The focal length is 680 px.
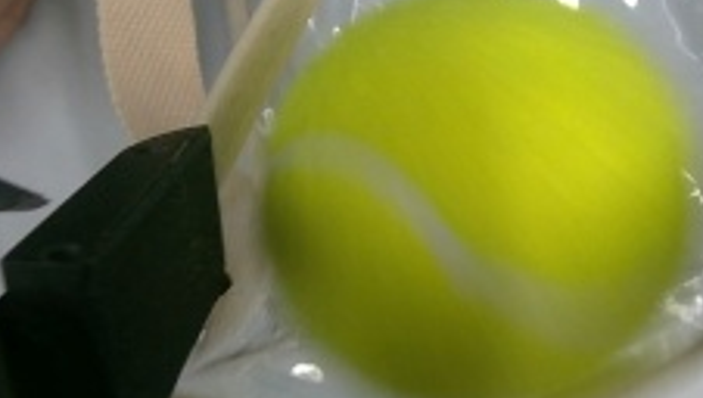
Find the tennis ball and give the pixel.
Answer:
(480,188)

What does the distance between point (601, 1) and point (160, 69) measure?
0.215 m

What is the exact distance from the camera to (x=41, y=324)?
0.223 feet

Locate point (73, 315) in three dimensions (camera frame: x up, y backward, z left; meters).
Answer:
(-0.011, -0.067, 0.026)

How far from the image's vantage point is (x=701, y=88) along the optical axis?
0.966 ft

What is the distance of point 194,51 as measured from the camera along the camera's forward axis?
183 mm

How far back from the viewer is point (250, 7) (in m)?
0.308

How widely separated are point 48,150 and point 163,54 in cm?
17.8

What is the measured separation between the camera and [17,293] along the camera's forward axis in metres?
0.067

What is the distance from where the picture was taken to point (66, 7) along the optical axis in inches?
13.01

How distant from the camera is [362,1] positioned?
316 mm

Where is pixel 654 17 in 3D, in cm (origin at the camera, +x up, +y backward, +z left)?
(8.5, -29.8, -14.1)

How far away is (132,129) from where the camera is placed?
16.9 cm
